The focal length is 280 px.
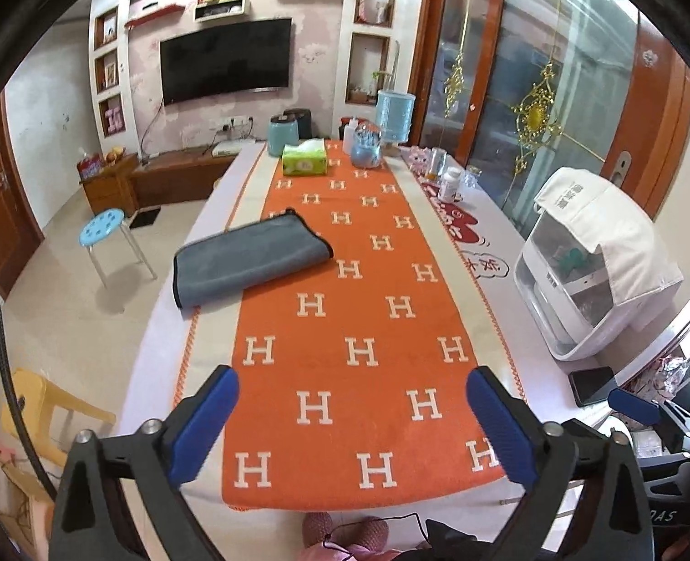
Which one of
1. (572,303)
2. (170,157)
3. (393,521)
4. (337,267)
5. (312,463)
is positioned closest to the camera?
(312,463)

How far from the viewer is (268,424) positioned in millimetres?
313

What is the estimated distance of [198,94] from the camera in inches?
66.54

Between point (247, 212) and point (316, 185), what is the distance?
0.728 feet

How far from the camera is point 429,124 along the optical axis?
1.466 metres

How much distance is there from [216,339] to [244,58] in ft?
7.320

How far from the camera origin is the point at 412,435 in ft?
1.034

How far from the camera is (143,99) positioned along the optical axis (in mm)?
1587

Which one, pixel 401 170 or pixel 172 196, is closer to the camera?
pixel 401 170

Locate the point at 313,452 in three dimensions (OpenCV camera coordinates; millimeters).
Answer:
(-39, 209, 293)

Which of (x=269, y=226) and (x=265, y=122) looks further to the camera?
(x=265, y=122)

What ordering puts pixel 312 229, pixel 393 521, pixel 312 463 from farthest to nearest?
1. pixel 393 521
2. pixel 312 229
3. pixel 312 463

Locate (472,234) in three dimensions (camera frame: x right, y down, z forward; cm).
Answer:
(32.6, -11.9, 65.9)

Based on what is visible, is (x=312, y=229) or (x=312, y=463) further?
(x=312, y=229)

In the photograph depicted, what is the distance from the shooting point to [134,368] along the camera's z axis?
0.335 m

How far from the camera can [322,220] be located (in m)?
0.631

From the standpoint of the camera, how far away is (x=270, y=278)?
481 millimetres

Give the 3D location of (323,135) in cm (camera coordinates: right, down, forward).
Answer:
(-18.8, -125.0, 217.6)

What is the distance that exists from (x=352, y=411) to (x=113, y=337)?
4.999 feet

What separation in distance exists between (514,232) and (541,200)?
1.071 feet

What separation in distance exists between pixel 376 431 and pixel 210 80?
8.190 ft

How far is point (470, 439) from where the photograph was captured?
0.309 meters

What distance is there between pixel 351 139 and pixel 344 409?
875mm
